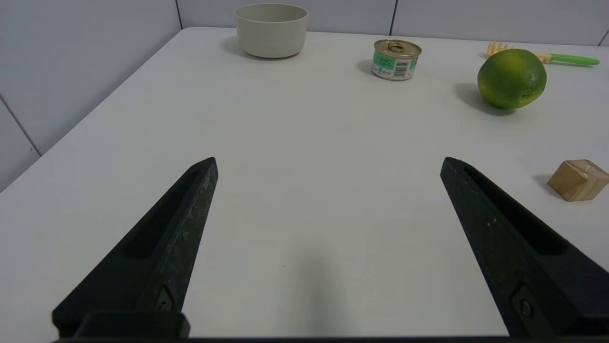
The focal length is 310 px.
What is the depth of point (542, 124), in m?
0.352
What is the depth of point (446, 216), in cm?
24.0
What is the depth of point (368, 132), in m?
0.328
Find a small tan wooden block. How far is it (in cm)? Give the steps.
Position in the image: (578, 180)
Edge pixels: (564, 200), (593, 163)
Apparent size = sqrt((593 - 564)^2 + (200 - 163)^2) = 47 px
Actual size: about 3.8 cm
Depth = focal length * actual size / apparent size = 310 * 3.8 / 47 = 25.1 cm
